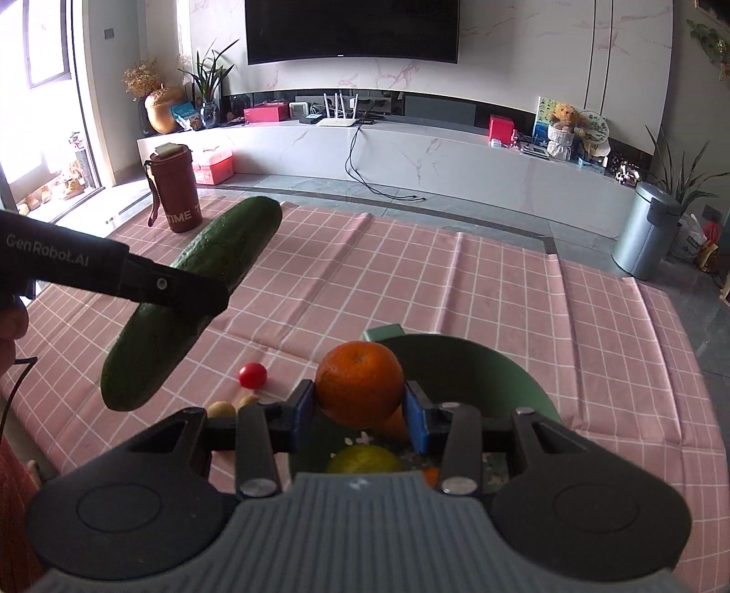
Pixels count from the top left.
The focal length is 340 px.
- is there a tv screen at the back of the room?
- yes, there's a black screen on the back wall.
- Given the surface at (585, 320) and the surface at (139, 250), return the one farther from the camera.
- The surface at (139, 250)
- In this picture, how far from the camera is the surface at (291, 109) in inches?
- 72.1 inches
- What's the camera's distance to the pink check tablecloth at (456, 283) in inches?
- 18.3 inches
- How far apart, point to point, are the pink check tablecloth at (456, 283) and the surface at (640, 270) in inches?
- 52.6 inches
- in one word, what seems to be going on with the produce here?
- sorting
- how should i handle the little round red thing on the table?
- pinch it very lightly so it doesn't squash or roll away.
